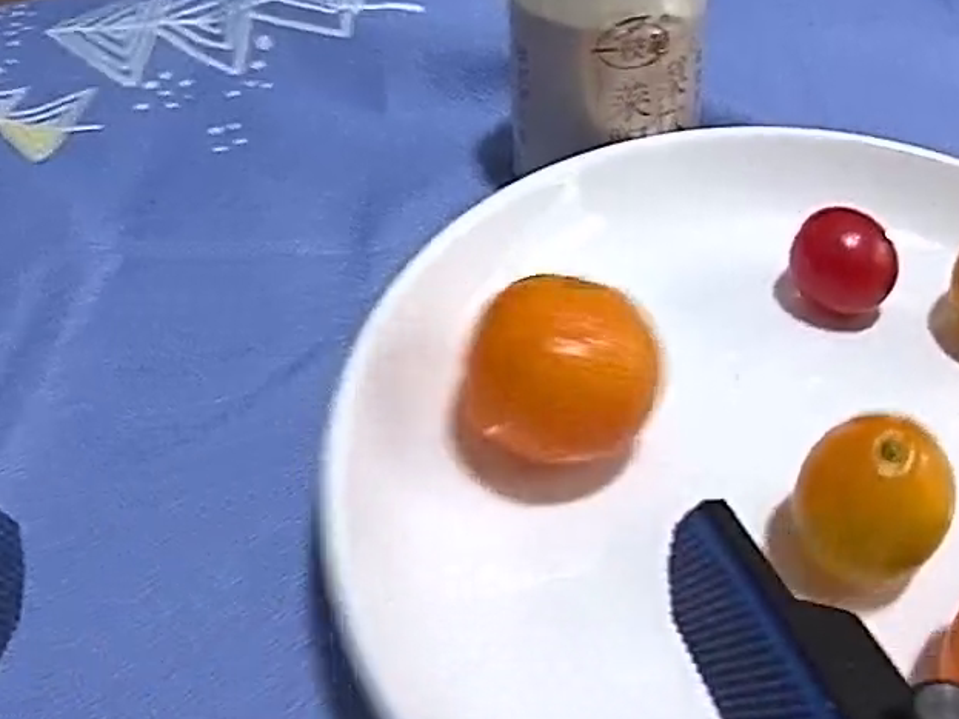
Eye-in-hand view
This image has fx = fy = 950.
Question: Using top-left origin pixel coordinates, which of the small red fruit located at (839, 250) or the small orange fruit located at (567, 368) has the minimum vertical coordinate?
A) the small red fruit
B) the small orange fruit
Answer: A

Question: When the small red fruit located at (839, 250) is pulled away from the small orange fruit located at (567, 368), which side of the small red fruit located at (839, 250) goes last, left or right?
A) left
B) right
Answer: A

